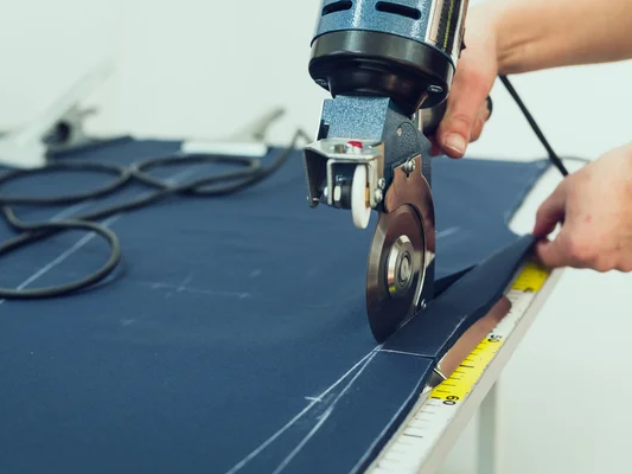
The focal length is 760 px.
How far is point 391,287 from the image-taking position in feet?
1.86

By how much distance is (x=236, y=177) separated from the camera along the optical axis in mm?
1079

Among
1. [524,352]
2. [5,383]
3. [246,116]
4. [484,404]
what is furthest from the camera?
[246,116]

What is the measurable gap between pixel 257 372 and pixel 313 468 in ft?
0.43

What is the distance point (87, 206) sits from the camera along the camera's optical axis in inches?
39.4

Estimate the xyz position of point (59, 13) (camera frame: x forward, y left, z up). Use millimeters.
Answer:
(1713, 582, 508)

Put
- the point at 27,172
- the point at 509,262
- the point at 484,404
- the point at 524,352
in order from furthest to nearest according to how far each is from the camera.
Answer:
1. the point at 524,352
2. the point at 27,172
3. the point at 484,404
4. the point at 509,262

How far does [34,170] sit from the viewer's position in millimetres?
1177

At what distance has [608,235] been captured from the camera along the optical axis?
716 mm

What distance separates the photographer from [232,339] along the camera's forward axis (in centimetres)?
60

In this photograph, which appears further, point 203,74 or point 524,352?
point 203,74

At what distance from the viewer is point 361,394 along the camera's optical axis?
1.63 ft

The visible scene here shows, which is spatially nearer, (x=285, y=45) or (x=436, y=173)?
(x=436, y=173)

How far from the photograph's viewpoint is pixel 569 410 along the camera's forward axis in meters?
1.36

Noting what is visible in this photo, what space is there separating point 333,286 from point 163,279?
0.17 m

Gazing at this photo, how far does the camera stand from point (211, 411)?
492 mm

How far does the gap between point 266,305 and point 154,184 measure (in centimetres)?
43

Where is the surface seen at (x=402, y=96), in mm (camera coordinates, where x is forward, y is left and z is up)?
(550, -63, 102)

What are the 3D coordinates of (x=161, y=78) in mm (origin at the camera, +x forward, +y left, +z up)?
(1756, 358, 368)

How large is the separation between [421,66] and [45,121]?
938 mm

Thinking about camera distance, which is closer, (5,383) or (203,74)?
(5,383)

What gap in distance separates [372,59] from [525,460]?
102 cm

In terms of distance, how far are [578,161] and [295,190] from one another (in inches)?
16.0
